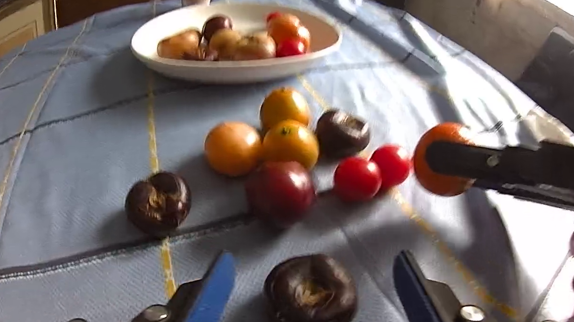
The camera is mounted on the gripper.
### Reading the photo row by row from the bottom, which of the cherry tomato at 355,176 or the dark wrinkled fruit at 310,293 would you reach first?
The dark wrinkled fruit.

### Relative to the dark wrinkled fruit at 310,293, does the cherry tomato at 355,176 belong to the foreground or the background of the shot?
The background.

